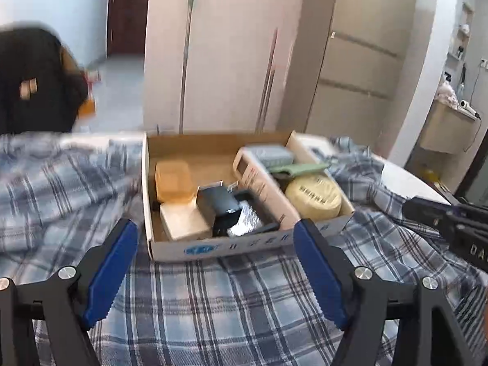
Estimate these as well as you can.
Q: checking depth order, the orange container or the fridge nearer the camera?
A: The orange container.
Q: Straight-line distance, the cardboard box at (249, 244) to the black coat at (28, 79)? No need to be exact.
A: About 133 centimeters.
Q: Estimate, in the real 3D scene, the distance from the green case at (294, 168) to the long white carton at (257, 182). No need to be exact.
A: About 5 centimeters.
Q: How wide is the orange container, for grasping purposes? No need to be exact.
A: About 4 centimeters.
